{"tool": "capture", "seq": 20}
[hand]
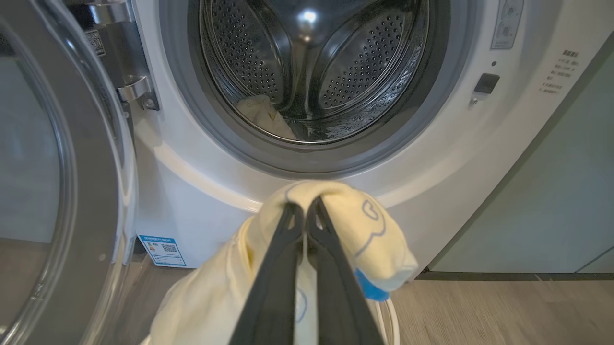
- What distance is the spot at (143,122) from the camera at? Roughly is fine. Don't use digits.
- Twelve inches.
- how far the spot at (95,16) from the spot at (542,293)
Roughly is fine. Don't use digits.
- Forty-one inches.
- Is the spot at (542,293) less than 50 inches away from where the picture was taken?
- Yes.
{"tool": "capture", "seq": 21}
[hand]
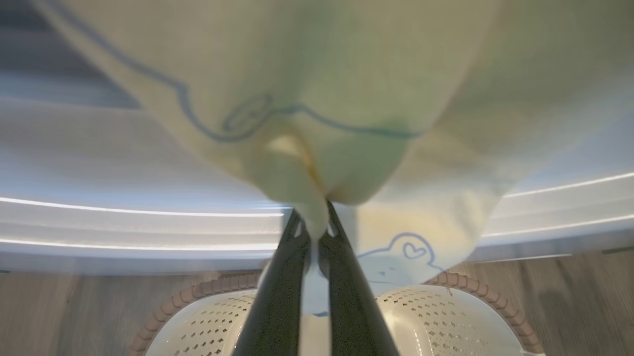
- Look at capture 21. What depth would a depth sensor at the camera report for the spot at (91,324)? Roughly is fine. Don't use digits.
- Eleven inches.
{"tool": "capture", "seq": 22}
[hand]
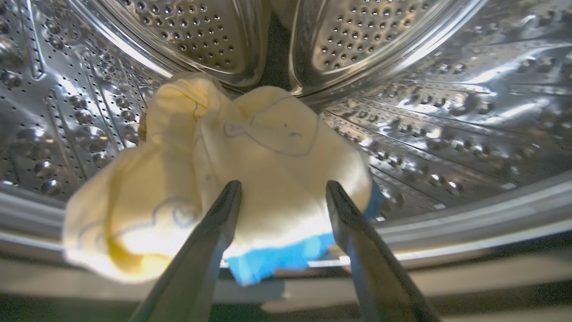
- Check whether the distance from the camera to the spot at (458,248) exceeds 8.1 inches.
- No.
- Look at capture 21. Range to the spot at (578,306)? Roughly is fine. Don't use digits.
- Twelve inches.
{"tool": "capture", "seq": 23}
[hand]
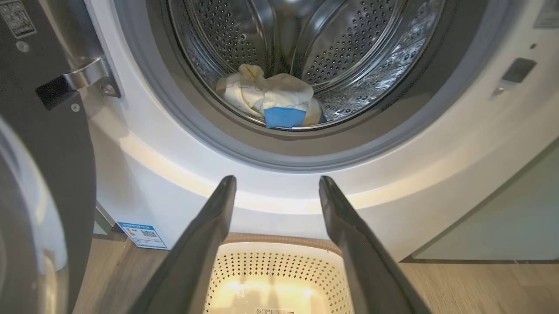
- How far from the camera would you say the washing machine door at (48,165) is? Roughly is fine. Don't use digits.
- Six inches.
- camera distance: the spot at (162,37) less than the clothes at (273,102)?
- Yes.
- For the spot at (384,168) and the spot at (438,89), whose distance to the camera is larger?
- The spot at (384,168).
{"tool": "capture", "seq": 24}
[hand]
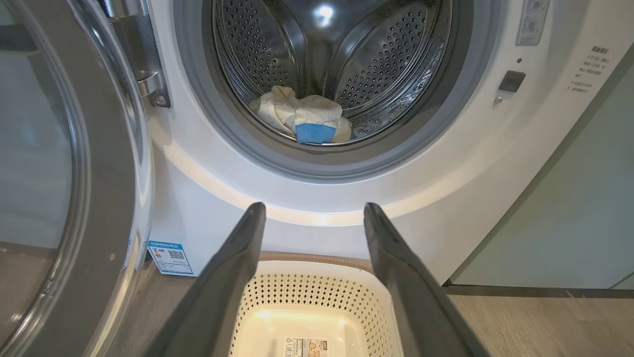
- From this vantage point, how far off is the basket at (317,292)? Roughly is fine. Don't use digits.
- Twenty inches.
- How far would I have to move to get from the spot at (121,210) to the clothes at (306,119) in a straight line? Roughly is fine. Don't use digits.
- Eleven inches.
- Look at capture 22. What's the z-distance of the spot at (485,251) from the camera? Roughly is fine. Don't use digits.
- Four inches.
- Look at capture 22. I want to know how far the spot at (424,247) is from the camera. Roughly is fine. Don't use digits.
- Four inches.
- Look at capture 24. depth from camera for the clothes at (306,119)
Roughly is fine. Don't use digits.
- Sixteen inches.
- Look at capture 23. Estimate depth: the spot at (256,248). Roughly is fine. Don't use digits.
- Sixteen inches.
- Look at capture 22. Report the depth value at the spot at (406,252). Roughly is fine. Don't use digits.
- Four inches.
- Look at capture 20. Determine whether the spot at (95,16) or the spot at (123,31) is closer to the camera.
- The spot at (95,16).
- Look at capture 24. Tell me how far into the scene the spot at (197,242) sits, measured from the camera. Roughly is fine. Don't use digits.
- Eighteen inches.
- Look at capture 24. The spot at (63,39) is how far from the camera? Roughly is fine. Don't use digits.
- Five inches.
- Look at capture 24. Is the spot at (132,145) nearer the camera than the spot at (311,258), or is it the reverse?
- The spot at (132,145).
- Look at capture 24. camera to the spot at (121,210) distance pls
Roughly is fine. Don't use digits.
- Seven inches.
